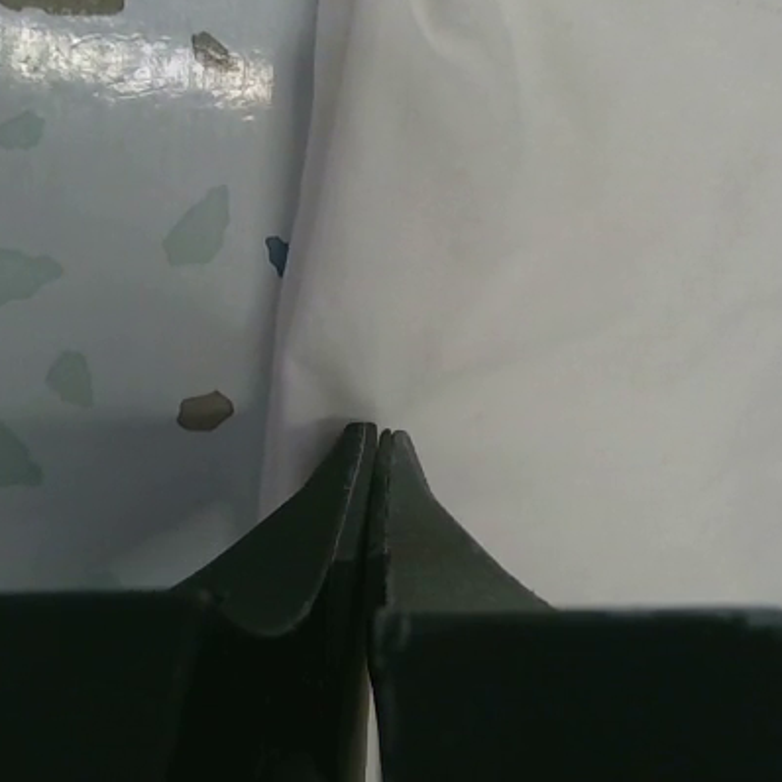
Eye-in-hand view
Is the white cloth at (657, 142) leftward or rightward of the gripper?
right
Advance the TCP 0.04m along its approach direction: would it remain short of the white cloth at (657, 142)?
Yes.
